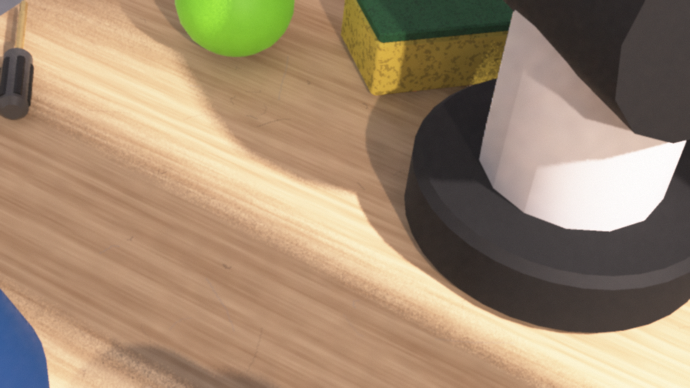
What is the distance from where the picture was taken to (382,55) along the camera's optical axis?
56.8 centimetres

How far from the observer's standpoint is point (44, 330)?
452mm

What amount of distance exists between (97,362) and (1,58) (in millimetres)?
209

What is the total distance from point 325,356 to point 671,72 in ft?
0.576

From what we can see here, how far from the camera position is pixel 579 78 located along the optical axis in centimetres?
42.9

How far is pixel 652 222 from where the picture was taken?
48.4 cm

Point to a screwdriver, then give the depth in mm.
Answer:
(17, 74), 545 mm

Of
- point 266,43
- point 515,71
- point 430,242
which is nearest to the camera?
point 515,71

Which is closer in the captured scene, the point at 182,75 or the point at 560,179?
the point at 560,179

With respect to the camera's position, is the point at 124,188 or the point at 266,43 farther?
the point at 266,43

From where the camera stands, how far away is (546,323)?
473 millimetres

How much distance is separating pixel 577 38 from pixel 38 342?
0.218 meters

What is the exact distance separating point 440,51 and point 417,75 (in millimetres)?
17

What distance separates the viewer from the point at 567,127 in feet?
1.458

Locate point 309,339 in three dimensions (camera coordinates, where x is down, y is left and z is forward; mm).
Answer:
(60, 14, 462)

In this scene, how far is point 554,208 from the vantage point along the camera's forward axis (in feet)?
1.548

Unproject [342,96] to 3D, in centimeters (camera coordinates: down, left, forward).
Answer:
(-5.1, 0.1, 58.4)

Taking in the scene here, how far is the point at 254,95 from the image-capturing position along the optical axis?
0.577 meters
